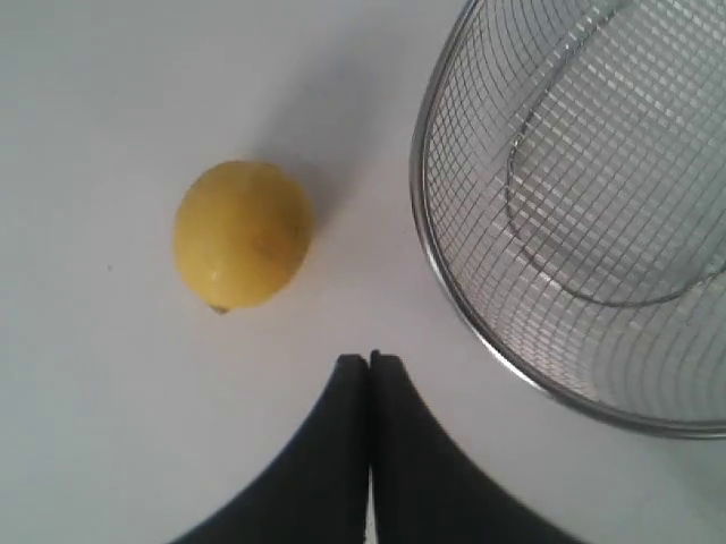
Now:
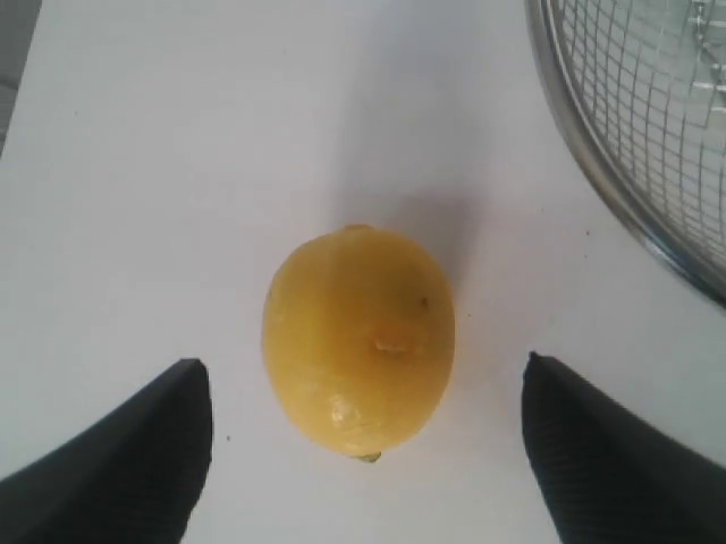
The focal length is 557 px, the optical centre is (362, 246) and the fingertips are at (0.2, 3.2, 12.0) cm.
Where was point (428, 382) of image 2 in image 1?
[278, 275]
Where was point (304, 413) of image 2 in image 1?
[194, 264]
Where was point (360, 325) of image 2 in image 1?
[254, 226]
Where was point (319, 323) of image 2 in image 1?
[227, 214]
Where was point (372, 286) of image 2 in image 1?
[269, 205]
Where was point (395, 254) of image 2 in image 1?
[290, 192]
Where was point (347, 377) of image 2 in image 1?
[233, 253]
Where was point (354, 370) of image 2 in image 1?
[239, 250]
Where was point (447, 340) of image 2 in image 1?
[300, 255]
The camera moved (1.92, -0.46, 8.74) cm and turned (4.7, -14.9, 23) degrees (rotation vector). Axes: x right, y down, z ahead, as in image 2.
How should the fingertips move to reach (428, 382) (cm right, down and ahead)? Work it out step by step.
Same point in image 1: (278, 275)
Lens distortion: small
Corrected for the turn = (278, 275) rotated by (-4.7, 14.9, -23) degrees = (447, 322)
Shift in y = 322 - 382 = -60 px
Pixels from centre = 322 - 246 = 76 px
Depth = (focal length · move down - pixels from centre · move ahead) / shift = (557 · (-0.46) - 76 · 8.74) / (-60) = (-256.22 - 664.24) / (-60) = -920.46 / (-60) = 15.3 cm
Right of the camera = (x - centre x) · depth / focal length = (428 - 362) · 15.3 / 557 = 1.8 cm
Down from the camera = (y - centre y) · depth / focal length = (382 - 246) · 15.3 / 557 = 3.7 cm
From the fingertips = (right, down, depth) - fingertips = (1.8, 3.7, 15.3) - (0.2, 3.2, 12.0) = (1.6, 0.5, 3.3) cm
Between the fingers? no
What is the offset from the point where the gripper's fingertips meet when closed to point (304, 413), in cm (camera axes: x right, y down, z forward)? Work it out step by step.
Same point in image 1: (194, 264)
Lens distortion: small
Corrected for the turn = (194, 264) rotated by (-4.7, 14.9, -23) degrees = (368, 342)
Shift in y = 342 - 413 = -71 px
Pixels from centre = 342 - 246 = 96 px
Depth = (focal length · move down - pixels from centre · move ahead) / shift = (557 · (-0.46) - 96 · 8.74) / (-71) = (-256.22 - 839.04) / (-71) = -1095.26 / (-71) = 15.4 cm
Right of the camera = (x - centre x) · depth / focal length = (304 - 362) · 15.4 / 557 = -1.6 cm
Down from the camera = (y - centre y) · depth / focal length = (413 - 246) · 15.4 / 557 = 4.6 cm
From the fingertips = (right, down, depth) - fingertips = (-1.6, 4.6, 15.4) - (0.2, 3.2, 12.0) = (-1.8, 1.4, 3.4) cm
Between the fingers? no
